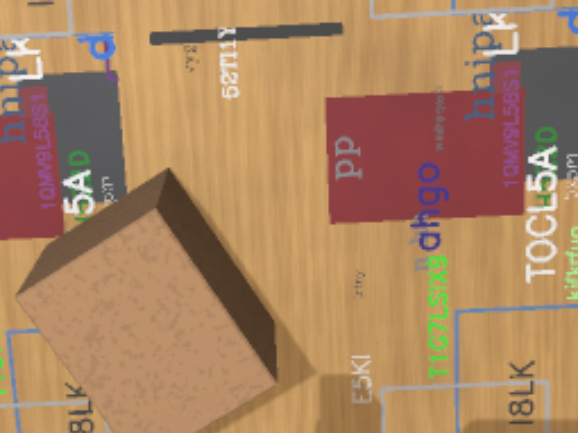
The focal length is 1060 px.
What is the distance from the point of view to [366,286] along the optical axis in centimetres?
37.5

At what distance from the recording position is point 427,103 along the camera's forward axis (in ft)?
1.170

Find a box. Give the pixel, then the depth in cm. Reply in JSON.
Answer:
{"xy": [153, 318], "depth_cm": 32.0}

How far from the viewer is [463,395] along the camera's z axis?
0.388 metres

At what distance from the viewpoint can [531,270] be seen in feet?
1.230
